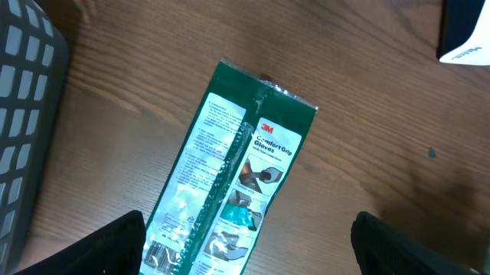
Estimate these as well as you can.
1. Given the gripper's current pointing direction, how far ahead of the fingertips is the package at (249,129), in inches?
about 8.2 inches
2. State the lateral offset of the package with respect to the gripper tips. Report lengths in inches.
right by 0.1 inches
